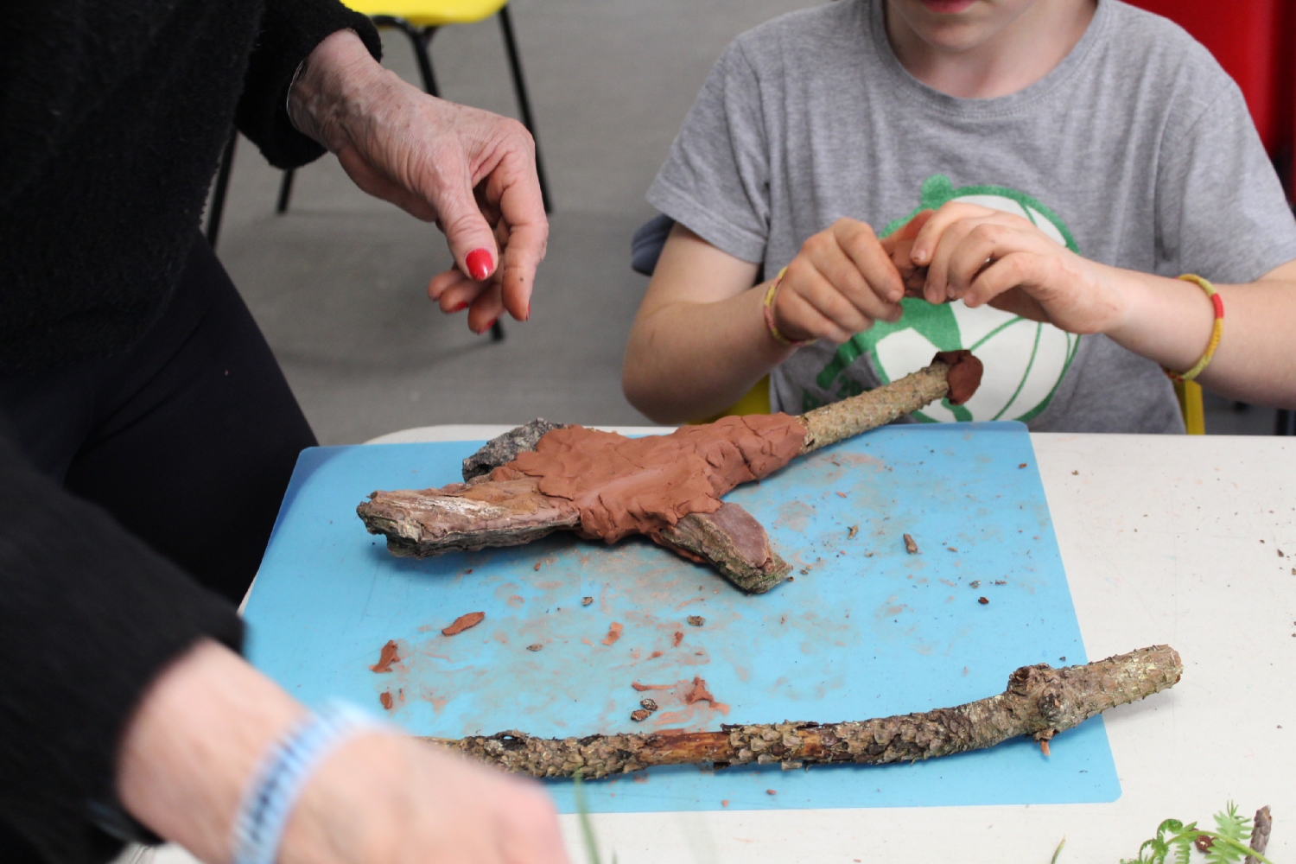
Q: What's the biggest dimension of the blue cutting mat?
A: 40.5 centimeters.
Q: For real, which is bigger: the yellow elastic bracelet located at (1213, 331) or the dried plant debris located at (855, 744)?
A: The dried plant debris.
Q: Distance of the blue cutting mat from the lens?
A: 66.3 centimeters.
